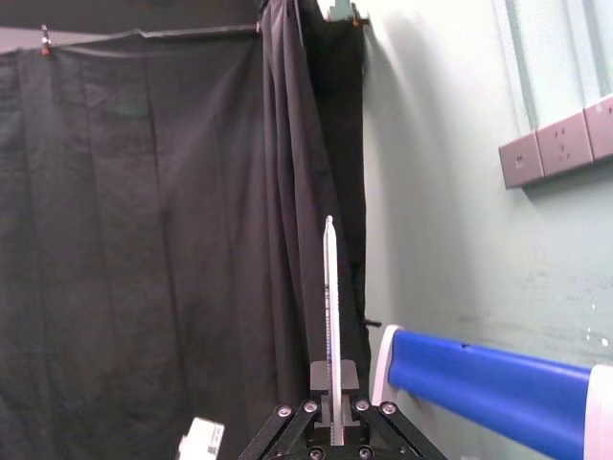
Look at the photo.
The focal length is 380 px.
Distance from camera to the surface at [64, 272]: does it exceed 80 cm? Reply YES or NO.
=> YES
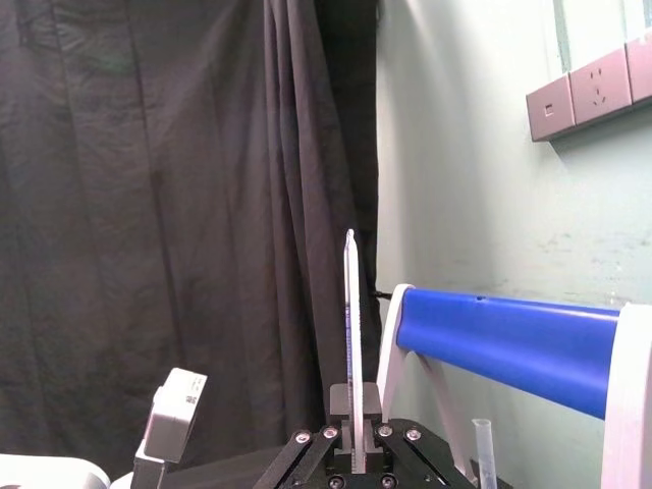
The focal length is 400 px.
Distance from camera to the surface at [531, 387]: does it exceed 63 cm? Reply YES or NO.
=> NO
